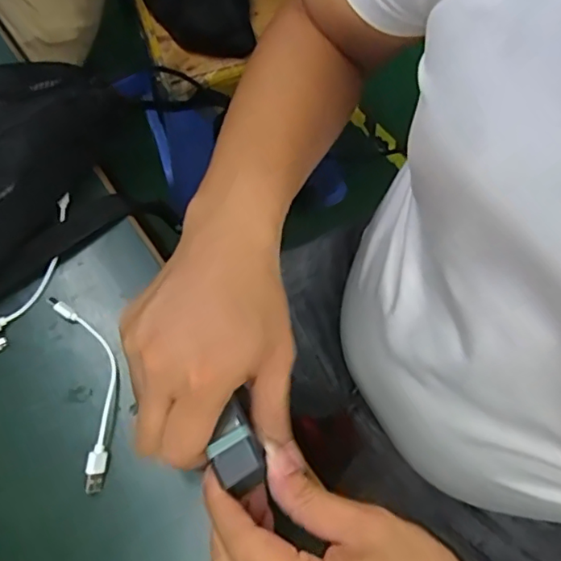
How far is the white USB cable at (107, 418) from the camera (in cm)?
41.6
